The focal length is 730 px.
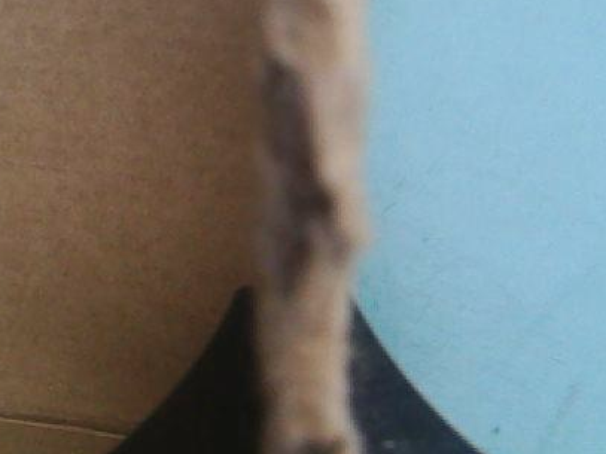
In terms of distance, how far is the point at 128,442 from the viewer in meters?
0.077

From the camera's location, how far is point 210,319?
138 mm

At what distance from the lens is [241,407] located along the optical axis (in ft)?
0.281

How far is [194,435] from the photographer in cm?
7.9

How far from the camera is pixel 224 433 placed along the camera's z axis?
79 mm

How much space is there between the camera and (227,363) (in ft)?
0.308

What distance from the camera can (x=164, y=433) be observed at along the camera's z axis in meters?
0.079
